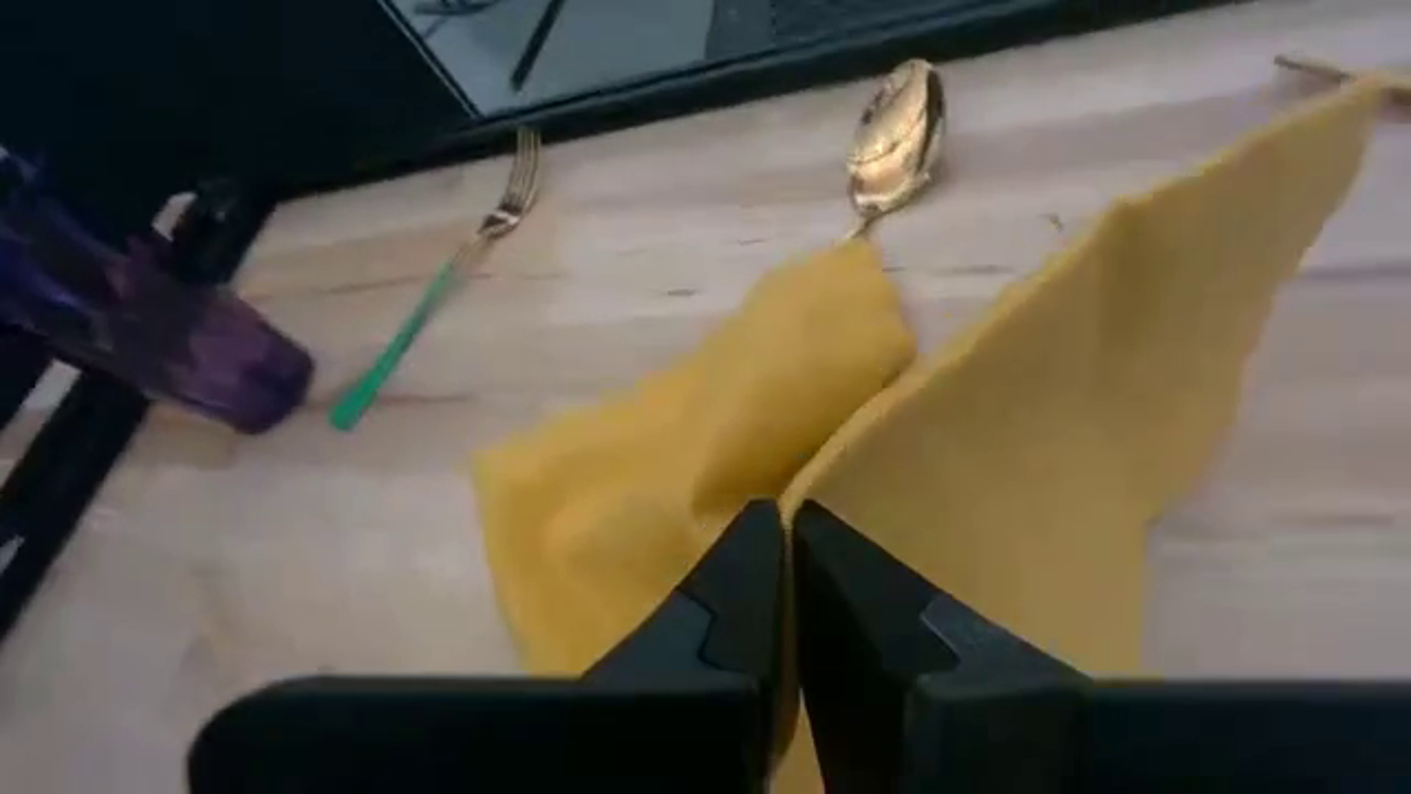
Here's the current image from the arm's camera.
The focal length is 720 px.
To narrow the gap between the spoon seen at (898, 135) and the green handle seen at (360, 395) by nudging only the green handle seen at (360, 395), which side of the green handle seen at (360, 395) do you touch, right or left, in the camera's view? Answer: Left
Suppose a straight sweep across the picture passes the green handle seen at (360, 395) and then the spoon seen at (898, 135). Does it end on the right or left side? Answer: Right
